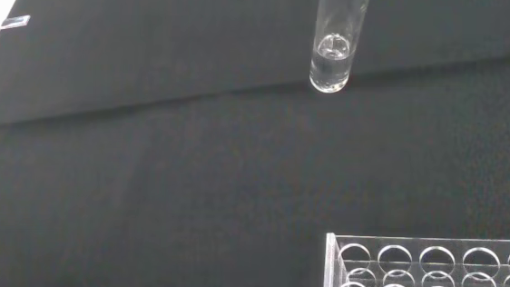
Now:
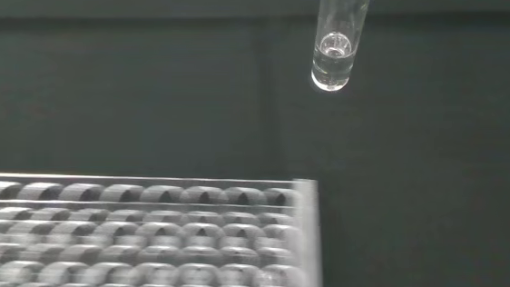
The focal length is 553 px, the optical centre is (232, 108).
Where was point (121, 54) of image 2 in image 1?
[473, 102]
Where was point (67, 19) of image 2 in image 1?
[405, 71]
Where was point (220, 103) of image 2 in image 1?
out of view
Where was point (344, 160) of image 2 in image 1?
out of view
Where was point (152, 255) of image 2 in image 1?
out of view
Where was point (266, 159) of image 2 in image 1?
out of view
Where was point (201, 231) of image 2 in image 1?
out of view
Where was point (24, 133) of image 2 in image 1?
[395, 191]
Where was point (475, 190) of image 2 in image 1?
out of view
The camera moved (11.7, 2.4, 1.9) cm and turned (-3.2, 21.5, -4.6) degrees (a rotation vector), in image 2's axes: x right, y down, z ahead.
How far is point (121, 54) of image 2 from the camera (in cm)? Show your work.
Same point in image 1: (473, 102)
Lens distortion: small
Corrected for the turn = (473, 102) rotated by (3.2, -21.5, 4.6) degrees = (253, 82)
Disparity in x = 253 - 121 = 132 px
Pixels from centre = 253 - 232 = 21 px
Depth = (focal length × move right - pixels from centre × move ahead) / disparity = (553 × 11.7 - 21 × 1.9) / 132 = (6470.1 - 39.9) / 132 = 6430.2 / 132 = 48.7 cm
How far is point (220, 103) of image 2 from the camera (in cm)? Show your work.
Same point in image 1: out of view, so can't triangulate
Depth by eye ≈ 46.7 cm
